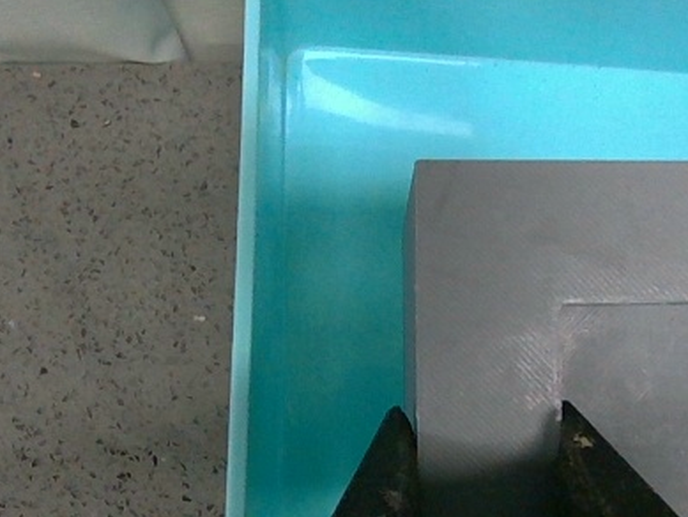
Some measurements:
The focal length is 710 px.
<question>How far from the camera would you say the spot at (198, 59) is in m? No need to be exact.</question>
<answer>roughly 0.30 metres</answer>
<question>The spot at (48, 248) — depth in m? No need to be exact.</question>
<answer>roughly 0.26 metres</answer>
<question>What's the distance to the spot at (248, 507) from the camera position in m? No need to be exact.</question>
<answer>roughly 0.14 metres</answer>
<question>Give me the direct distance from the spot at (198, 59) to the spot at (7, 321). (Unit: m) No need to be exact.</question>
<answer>roughly 0.13 metres</answer>
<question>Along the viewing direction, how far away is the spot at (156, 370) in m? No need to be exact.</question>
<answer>roughly 0.25 metres</answer>
